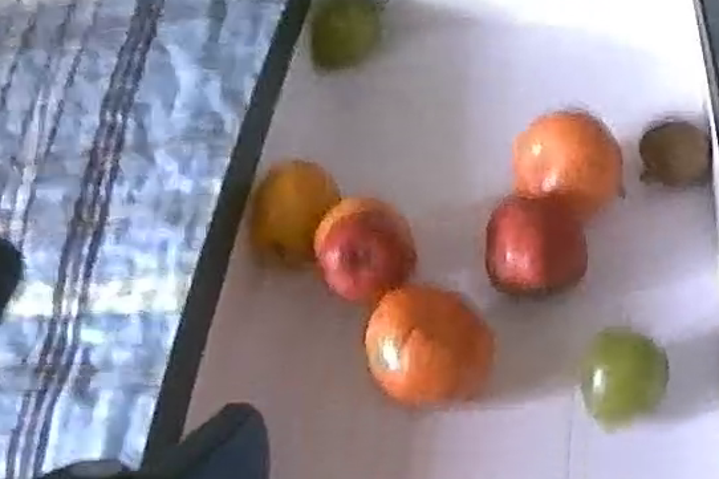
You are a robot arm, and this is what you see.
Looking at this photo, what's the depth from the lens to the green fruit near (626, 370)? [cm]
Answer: 28.4
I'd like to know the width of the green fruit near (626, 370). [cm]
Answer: 2.5
